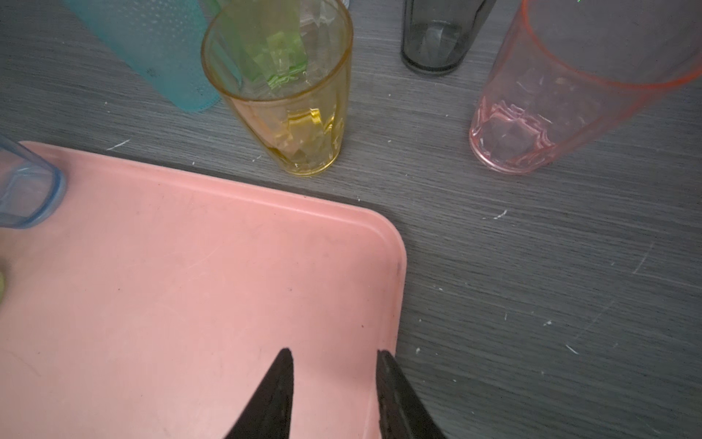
* **closest to lens, pixel (455, 70) or pixel (551, 121):** pixel (551, 121)
* **estimated depth of pixel (408, 356) (cm):** 16.0
* **distance camera to pixel (151, 299) (cm):** 18.4
* **depth reading for pixel (589, 265) (cm):** 16.7
* **point-to-point distance pixel (589, 265)–pixel (572, 303) (cm):** 2.9
* **pixel (523, 383) depth estimate (cm):** 15.0
